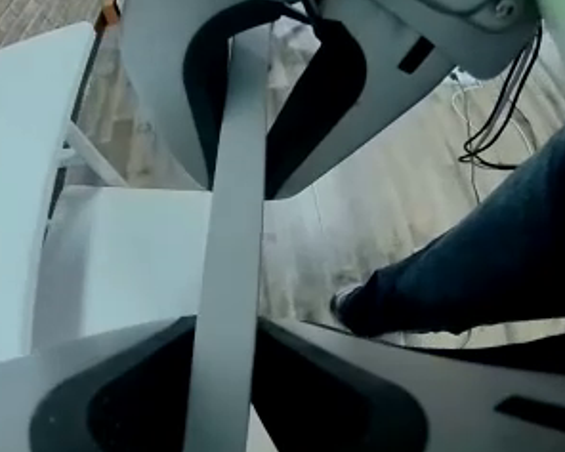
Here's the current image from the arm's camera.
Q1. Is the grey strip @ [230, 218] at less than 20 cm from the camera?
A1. yes

